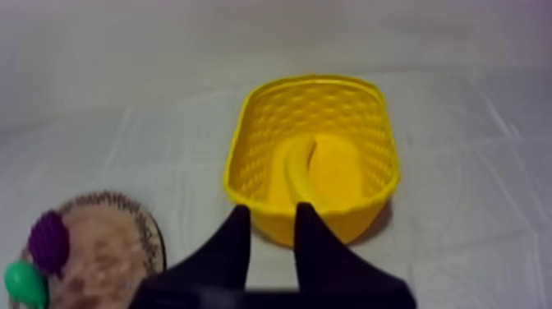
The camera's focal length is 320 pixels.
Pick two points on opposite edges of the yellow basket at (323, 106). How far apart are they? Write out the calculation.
Actual span ≈ 18.1 cm
Edge pixels: (226, 165), (396, 154)
Span in pixels = √((396 - 226)² + (165 - 154)²) = 170 px
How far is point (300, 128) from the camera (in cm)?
48.4
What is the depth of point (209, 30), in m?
0.553
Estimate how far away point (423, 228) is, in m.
0.369
